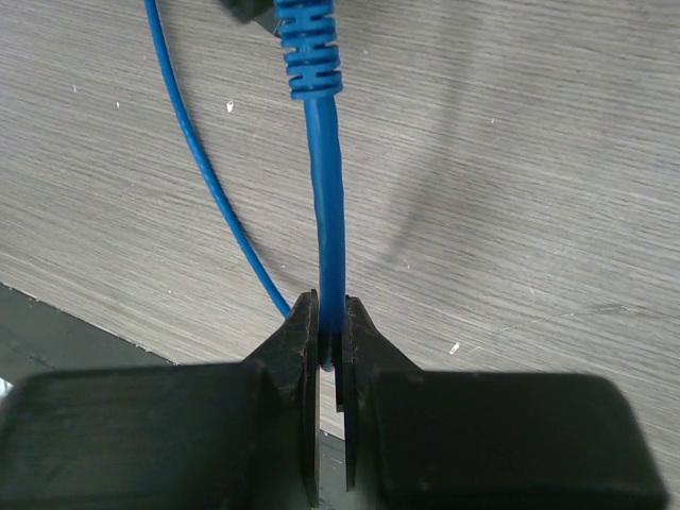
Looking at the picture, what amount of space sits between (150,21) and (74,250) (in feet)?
0.57

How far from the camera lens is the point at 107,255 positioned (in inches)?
11.70

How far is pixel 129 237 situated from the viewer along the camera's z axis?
0.936 feet

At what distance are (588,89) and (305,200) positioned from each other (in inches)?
5.71

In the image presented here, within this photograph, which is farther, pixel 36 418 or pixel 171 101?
pixel 171 101

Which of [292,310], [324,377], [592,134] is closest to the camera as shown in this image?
[292,310]

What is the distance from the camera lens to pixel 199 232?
0.870 feet

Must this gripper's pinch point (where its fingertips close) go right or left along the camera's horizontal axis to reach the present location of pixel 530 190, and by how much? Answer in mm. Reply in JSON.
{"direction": "right", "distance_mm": 93}

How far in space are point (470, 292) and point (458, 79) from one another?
4.20 inches

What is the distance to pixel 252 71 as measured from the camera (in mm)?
223

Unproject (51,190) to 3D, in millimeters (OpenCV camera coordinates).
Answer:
(-209, -46, 296)

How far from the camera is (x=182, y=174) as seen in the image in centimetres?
25.6

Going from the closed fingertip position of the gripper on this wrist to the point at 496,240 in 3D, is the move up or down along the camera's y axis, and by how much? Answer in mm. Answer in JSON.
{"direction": "up", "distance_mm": 25}

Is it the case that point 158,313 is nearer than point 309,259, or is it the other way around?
point 309,259

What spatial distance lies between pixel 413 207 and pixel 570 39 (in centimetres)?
9.9

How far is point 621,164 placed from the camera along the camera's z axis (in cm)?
18.2

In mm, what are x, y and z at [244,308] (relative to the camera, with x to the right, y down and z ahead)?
(-63, 35, 272)

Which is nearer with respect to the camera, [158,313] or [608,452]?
[608,452]

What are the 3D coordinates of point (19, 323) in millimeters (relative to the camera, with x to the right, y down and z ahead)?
(-276, 59, 353)

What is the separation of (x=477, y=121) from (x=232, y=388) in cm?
18.9

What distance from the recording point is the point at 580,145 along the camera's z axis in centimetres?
18.5

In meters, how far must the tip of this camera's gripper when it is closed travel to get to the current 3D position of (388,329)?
0.10

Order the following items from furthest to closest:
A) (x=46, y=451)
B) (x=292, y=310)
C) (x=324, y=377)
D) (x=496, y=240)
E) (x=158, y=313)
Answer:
(x=158, y=313)
(x=324, y=377)
(x=496, y=240)
(x=292, y=310)
(x=46, y=451)

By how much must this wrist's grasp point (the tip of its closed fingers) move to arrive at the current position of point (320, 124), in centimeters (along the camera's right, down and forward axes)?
(-0.1, -4.3, -7.1)

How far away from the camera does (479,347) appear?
22.8cm

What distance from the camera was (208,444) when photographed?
0.114ft

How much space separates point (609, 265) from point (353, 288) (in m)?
0.13
